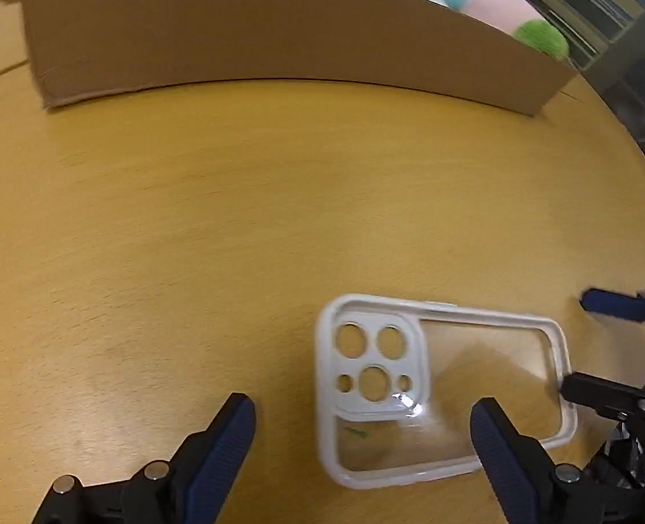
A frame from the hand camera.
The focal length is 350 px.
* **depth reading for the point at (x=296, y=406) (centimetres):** 13.3
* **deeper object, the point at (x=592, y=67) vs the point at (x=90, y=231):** point at (x=592, y=67)
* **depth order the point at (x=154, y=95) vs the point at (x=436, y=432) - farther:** point at (x=154, y=95)
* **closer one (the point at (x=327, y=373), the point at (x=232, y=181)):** point at (x=327, y=373)
